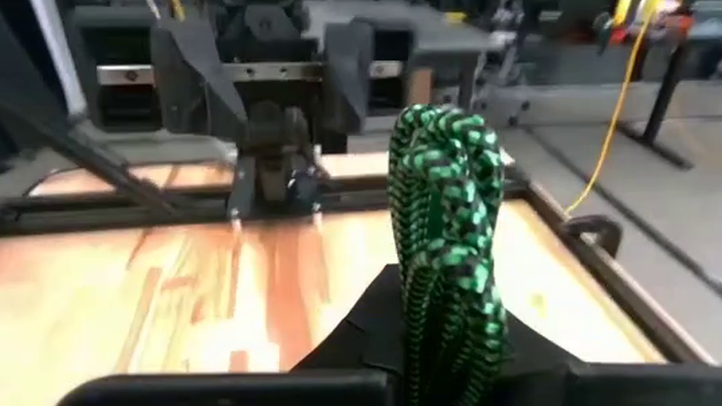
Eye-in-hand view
Q1. Compute the depth of the spot at (664, 141) in camera coordinates. I need it in centimeters. A rough figure will do. Say it as you would aloud.
A1. Two hundred ninety-three centimetres

Q2. the camera and the spot at (248, 151) more than 86 centimetres apart?
A2. No

Q3. Would the spot at (164, 317) be farther from the viewpoint than the spot at (666, 196)?
A3. No

Q4. How far do you reckon the spot at (660, 170) is from the spot at (666, 196)? I need it in centimeters. A rough figure will do. Say it as you would aloud.
A4. Thirty-four centimetres

Q5. The spot at (187, 296) and the spot at (660, 170): which one is nearer to the camera?
A5. The spot at (187, 296)

Q6. From where this photo was taken, how far away is the spot at (660, 203)? I need it in centimeters. A rough figure will do. Say it as you would aloud.
A6. Two hundred twenty-four centimetres

Q7. Any idea how far the spot at (660, 203) is from the spot at (164, 317)? I need it in centimeters. A rough figure will do. Say it as you would aloud.
A7. Two hundred fifty-four centimetres

